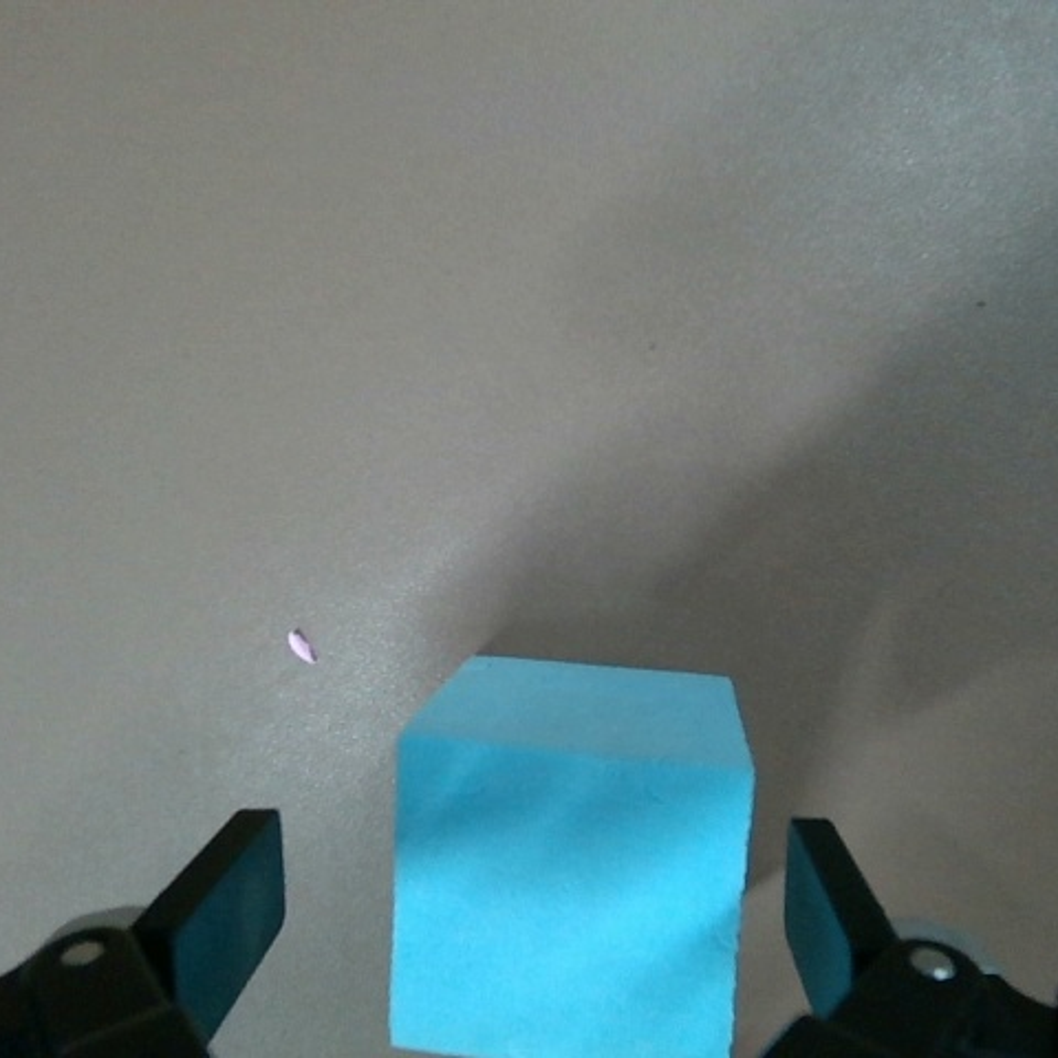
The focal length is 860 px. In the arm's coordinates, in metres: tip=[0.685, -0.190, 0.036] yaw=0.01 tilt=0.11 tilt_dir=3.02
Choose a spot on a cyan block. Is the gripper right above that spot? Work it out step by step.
Cyan block: pixel (567, 849)
Going straight down, the gripper lands at: (535, 861)
Offset right in the picture ≈ 0.009 m
Offset up in the picture ≈ 0.011 m
Picture right, in the arm's axes = (cos(yaw), sin(yaw)) = (cos(0.01), sin(0.01)) = (1.000, 0.010)
Picture up, in the arm's axes = (-sin(yaw), cos(yaw)) = (-0.010, 1.000)
Move = offset right * picture right + offset up * picture up = 0.009 * (1.000, 0.010) + 0.011 * (-0.010, 1.000) = (0.009, 0.011) m
New position = tip + move = (0.685, -0.190) + (0.009, 0.011) = (0.694, -0.179) m
Length of the move = sqrt(0.009^2 + 0.011^2) = 0.014 m
Lined up (within 0.02 m)? 0.014 < 0.02, so yes
